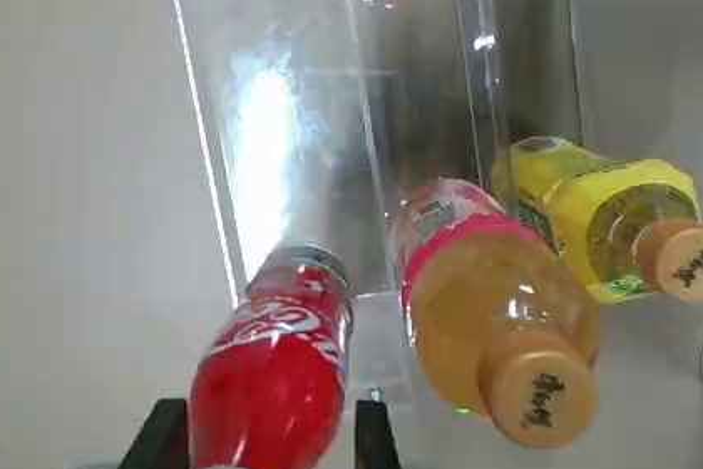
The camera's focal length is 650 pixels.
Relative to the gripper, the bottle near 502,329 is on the right.
